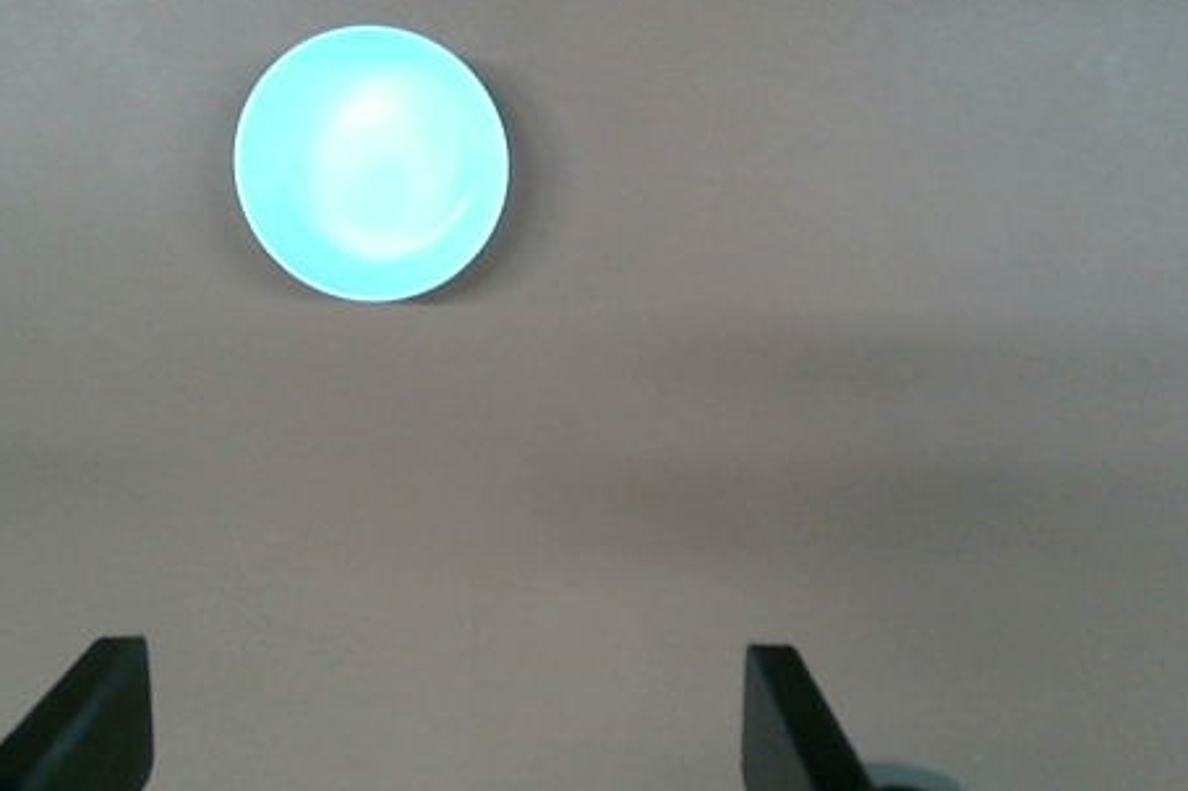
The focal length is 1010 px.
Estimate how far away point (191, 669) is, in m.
0.517
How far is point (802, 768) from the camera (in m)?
0.116
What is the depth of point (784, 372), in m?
0.497
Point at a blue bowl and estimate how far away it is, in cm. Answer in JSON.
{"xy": [372, 160], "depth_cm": 47.3}
